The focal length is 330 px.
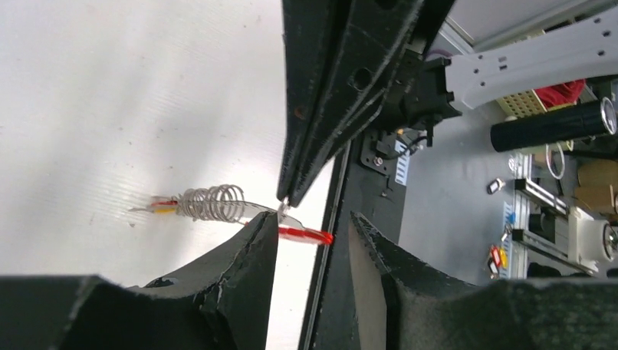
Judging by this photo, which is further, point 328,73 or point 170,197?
point 170,197

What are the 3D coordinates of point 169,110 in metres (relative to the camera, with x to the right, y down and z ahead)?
(-0.158, -0.073, 0.378)

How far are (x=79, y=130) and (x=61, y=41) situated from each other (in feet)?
0.294

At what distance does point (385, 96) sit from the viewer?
185 millimetres

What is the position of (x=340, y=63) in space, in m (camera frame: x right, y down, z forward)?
(0.013, -0.045, 0.134)

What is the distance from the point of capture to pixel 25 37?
0.316m

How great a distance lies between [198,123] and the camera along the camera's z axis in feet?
1.294

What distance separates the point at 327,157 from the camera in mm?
186

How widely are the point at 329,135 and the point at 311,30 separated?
4.6 cm

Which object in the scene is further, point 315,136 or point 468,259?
point 468,259

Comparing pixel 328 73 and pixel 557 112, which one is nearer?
pixel 328 73

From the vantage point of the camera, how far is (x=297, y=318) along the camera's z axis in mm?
433

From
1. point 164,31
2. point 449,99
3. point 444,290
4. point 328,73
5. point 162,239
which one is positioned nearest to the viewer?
point 444,290

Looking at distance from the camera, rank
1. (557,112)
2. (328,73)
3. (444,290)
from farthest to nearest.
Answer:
1. (557,112)
2. (328,73)
3. (444,290)

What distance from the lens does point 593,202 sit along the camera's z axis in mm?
2765

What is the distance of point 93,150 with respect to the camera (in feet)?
1.096

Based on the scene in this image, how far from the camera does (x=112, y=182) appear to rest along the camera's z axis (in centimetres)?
34.0

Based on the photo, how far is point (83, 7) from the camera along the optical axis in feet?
1.130

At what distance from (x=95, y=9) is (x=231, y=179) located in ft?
0.744

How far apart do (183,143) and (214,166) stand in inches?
1.71

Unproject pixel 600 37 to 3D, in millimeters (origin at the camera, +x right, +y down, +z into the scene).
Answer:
(296, -139, 329)

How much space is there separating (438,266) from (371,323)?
57.3cm
